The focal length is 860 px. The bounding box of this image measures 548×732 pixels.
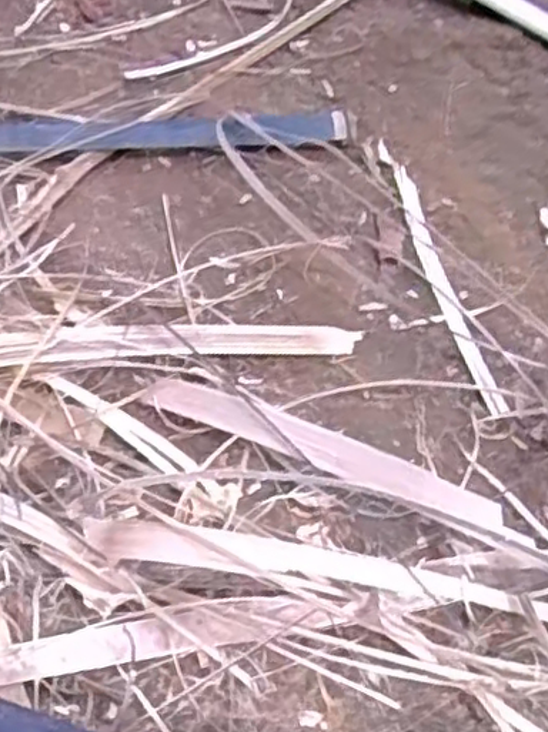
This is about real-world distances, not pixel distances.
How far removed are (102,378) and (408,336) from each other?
0.25 metres

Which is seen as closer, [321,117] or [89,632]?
[89,632]

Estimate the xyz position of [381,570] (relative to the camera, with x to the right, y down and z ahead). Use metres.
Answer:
(0.067, 0.130, 0.535)

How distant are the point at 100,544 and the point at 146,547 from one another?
0.03 meters

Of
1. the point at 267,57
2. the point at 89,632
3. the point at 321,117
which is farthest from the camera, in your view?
the point at 267,57

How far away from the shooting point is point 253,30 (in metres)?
0.97

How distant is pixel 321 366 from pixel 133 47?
18.26 inches

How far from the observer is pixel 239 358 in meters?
0.68

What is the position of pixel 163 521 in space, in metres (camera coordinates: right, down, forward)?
(-0.071, 0.100, 0.532)

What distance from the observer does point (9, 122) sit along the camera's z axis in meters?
0.83

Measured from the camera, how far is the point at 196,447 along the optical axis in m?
0.65

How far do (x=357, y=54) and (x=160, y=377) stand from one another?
46.6 centimetres

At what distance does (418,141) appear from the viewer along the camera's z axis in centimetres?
85.9

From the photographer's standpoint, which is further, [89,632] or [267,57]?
[267,57]

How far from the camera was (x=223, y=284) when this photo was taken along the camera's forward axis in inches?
28.87

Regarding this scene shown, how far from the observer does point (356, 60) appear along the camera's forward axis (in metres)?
0.93

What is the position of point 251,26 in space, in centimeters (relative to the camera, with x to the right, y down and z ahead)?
(-2.9, -35.8, 98.1)

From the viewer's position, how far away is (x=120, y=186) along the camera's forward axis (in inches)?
31.58

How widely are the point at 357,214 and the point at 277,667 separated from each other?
42.3cm

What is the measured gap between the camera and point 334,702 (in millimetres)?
551

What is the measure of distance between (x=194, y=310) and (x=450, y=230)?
0.25m

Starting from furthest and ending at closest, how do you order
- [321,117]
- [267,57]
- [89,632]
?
1. [267,57]
2. [321,117]
3. [89,632]
